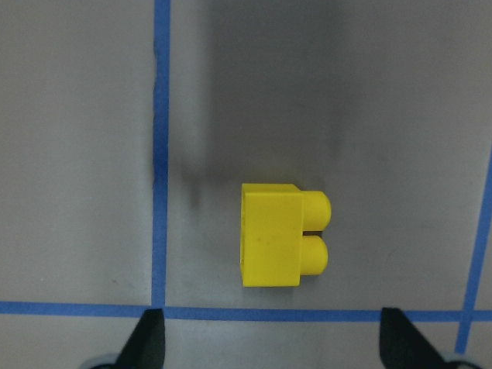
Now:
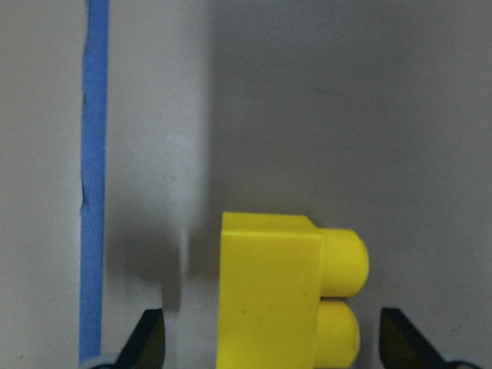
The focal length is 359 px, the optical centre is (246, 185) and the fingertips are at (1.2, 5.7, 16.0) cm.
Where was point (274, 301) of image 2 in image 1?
[276, 233]
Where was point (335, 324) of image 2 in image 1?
[313, 247]
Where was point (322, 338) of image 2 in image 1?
[305, 256]
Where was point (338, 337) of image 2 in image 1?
[315, 255]
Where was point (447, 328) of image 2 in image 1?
[385, 252]
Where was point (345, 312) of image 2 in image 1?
[318, 240]
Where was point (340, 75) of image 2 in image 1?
[310, 96]
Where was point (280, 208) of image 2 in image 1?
[277, 179]
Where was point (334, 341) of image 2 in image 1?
[312, 257]
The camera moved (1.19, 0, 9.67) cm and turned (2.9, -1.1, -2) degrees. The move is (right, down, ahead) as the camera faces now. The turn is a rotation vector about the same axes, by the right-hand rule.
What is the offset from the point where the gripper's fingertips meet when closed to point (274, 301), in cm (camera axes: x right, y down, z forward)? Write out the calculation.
Match in image 1: (276, 233)
Lens distortion: small
With the camera's turn undone = (276, 233) rotated by (-2.9, 1.1, 2) degrees = (281, 253)
Disparity in y = 253 - 301 = -48 px
Pixels from centre = 253 - 185 = 68 px
Depth = (focal length × move down - pixels from centre × move ahead) / disparity = (359 × 0 - 68 × 9.67) / (-48) = (0 - 657.56) / (-48) = -657.56 / (-48) = 13.7 cm
Right of the camera = (x - centre x) × depth / focal length = (274 - 246) × 13.7 / 359 = 1.1 cm
Down from the camera = (y - centre y) × depth / focal length = (301 - 185) × 13.7 / 359 = 4.4 cm
Offset = (right, down, depth) - fingertips = (1.1, 4.4, 13.7) - (1.2, 5.7, 16.0) = (-0.1, -1.3, -2.3) cm
Would closing now pinch that exact spot? maybe
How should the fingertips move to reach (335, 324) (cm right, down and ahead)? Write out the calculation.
Match in image 1: (313, 247)
Lens distortion: small
With the camera's turn undone = (313, 247) rotated by (-2.9, 1.1, 2) degrees = (318, 269)
Disparity in y = 269 - 324 = -55 px
Pixels from centre = 269 - 185 = 84 px
Depth = (focal length × move down - pixels from centre × move ahead) / disparity = (359 × 0 - 84 × 9.67) / (-55) = (0 - 812.28) / (-55) = -812.28 / (-55) = 14.8 cm
Right of the camera = (x - centre x) × depth / focal length = (335 - 246) × 14.8 / 359 = 3.7 cm
Down from the camera = (y - centre y) × depth / focal length = (324 - 185) × 14.8 / 359 = 5.7 cm
Offset = (right, down, depth) - fingertips = (3.7, 5.7, 14.8) - (1.2, 5.7, 16.0) = (2.5, 0.0, -1.2) cm
Would closing now pinch that exact spot? maybe
